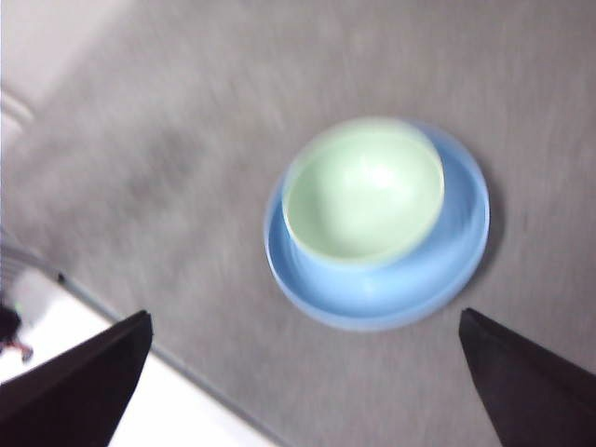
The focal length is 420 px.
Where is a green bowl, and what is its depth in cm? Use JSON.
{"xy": [365, 188], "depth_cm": 39.9}
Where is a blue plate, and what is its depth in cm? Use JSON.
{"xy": [394, 295], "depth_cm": 35.5}
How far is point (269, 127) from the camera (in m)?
0.487
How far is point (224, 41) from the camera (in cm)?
58.4
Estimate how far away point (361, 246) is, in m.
0.372
